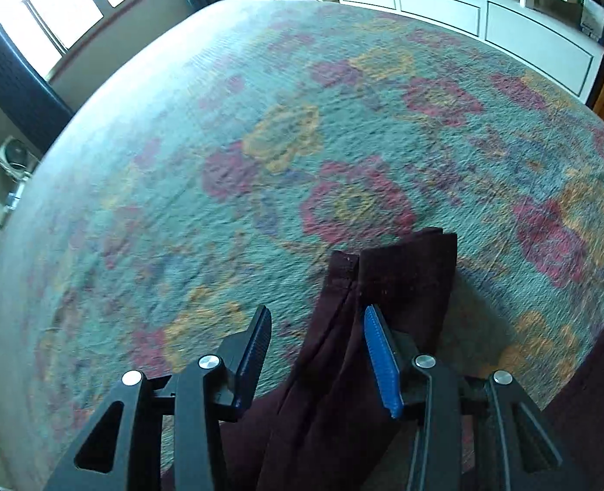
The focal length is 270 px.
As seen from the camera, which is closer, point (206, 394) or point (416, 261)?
point (206, 394)

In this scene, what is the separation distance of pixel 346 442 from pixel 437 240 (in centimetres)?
12.5

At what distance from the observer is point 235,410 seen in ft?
0.215

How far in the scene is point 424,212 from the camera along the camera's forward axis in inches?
6.58

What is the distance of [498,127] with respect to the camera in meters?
0.175

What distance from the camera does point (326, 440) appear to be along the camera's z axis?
118 millimetres

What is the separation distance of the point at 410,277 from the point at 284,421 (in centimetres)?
11.2

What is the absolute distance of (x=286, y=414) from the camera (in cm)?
13.3

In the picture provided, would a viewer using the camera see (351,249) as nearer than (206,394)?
No

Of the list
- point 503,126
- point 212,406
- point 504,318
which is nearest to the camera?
point 212,406

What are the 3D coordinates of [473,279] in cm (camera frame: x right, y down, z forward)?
(10.8, 2.2, 14.2)

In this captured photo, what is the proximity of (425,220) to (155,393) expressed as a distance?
17.7cm

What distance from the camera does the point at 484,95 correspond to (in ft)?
0.633

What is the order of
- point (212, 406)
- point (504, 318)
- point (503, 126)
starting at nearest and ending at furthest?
point (212, 406), point (504, 318), point (503, 126)

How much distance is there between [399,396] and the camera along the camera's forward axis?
0.067m

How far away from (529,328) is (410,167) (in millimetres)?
146

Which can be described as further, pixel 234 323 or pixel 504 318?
pixel 234 323

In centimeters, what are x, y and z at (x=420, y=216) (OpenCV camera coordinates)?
(8.0, -2.0, 16.7)

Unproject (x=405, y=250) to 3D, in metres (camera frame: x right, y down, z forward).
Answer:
(0.057, 0.003, 0.140)

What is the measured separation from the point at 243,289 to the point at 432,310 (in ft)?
0.409

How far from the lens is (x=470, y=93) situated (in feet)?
0.650

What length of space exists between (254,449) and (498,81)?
41.1 cm

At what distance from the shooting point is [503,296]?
0.433 ft
